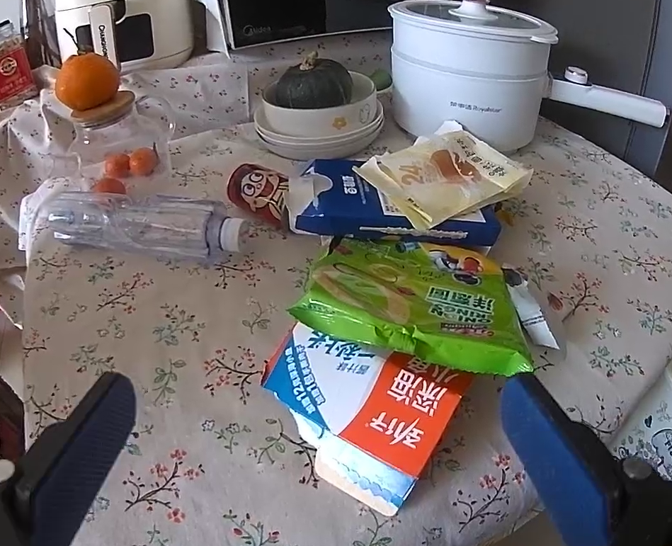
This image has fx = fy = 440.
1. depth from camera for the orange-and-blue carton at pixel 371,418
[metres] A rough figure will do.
0.25
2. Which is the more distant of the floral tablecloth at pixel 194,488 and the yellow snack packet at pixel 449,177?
yellow snack packet
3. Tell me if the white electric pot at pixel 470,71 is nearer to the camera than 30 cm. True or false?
false
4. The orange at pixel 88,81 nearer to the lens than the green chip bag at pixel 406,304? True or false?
false
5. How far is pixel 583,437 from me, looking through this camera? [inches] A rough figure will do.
3
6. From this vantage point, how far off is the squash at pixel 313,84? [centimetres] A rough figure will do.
50
